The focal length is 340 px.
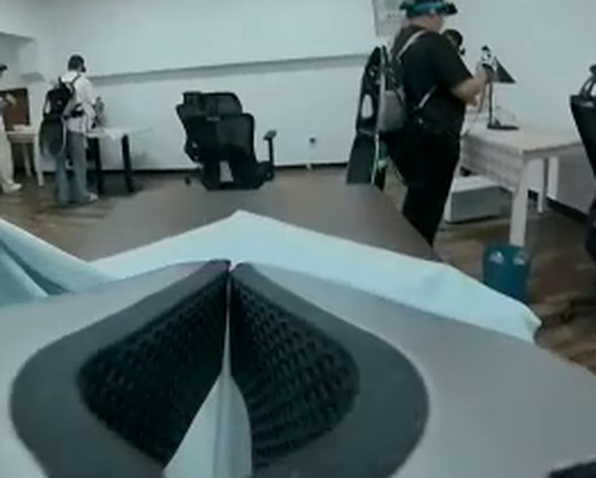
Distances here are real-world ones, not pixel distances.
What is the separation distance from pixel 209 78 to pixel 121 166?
5.921ft

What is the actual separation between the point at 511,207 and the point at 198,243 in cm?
273.9

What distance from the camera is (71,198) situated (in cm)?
329.5

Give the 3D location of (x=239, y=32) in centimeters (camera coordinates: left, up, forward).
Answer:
(67.3, 246.8, 359.6)

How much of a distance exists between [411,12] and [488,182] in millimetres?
1585

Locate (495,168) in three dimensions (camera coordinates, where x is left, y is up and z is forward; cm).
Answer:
(-100.9, 29.2, 167.6)

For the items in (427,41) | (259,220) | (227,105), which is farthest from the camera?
(227,105)

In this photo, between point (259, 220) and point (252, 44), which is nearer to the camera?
point (259, 220)

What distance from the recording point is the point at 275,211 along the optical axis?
3.009ft

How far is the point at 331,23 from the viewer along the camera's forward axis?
357.3cm

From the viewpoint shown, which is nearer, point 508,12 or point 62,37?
point 508,12

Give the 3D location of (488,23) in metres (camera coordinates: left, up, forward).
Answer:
(-1.932, 1.858, 2.706)

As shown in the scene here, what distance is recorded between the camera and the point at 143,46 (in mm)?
3633

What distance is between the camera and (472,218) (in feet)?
8.693

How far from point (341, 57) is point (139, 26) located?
270.6 cm

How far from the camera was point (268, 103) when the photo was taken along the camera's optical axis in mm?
4022

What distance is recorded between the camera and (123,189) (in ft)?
12.426

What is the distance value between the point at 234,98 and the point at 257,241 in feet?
5.456

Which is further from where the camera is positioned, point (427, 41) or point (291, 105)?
point (291, 105)

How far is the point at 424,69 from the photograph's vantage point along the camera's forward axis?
145.2 centimetres

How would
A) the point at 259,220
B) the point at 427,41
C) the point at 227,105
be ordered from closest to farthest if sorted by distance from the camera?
the point at 259,220 → the point at 427,41 → the point at 227,105

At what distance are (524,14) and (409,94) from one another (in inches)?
71.92

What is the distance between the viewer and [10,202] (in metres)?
3.201
